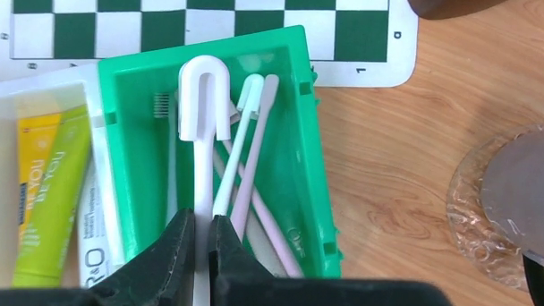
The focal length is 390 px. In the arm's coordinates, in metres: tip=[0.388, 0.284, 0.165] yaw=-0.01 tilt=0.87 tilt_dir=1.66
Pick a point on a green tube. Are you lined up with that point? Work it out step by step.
Green tube: at (46, 238)
Where the gripper would land if lowered vertically: (231, 198)
Gap right in the image ≈ -0.118 m
Gap up in the image ≈ -0.025 m
Image right, in the arm's axes = (cos(yaw), sin(yaw)) = (cos(-0.01), sin(-0.01)) = (1.000, -0.010)
Image up, in the arm's axes = (-sin(yaw), cos(yaw)) = (0.010, 1.000)
Move = gap right × image right + gap up × image up = -0.118 × (1.000, -0.010) + (-0.025) × (0.010, 1.000) = (-0.118, -0.024) m
Goal = tip + move = (0.388, 0.284) + (-0.118, -0.024) = (0.270, 0.260) m
Distance to move = √((-0.118)² + (-0.024)²) = 0.120 m
Lined up (within 0.02 m)? 0.120 ≥ 0.02, so no
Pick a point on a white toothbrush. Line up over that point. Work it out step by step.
White toothbrush: at (248, 103)
Where the gripper would land if lowered vertically: (231, 198)
Gap right in the image ≈ 0.011 m
Gap up in the image ≈ 0.064 m
Image right, in the arm's axes = (cos(yaw), sin(yaw)) = (cos(-0.01), sin(-0.01)) = (1.000, -0.010)
Image up, in the arm's axes = (-sin(yaw), cos(yaw)) = (0.010, 1.000)
Move = gap right × image right + gap up × image up = 0.011 × (1.000, -0.010) + 0.064 × (0.010, 1.000) = (0.012, 0.064) m
Goal = tip + move = (0.388, 0.284) + (0.012, 0.064) = (0.400, 0.348) m
Distance to move = √(0.012² + 0.064²) = 0.065 m
Lined up before moving (within 0.02 m)? 0.065 ≥ 0.02, so no
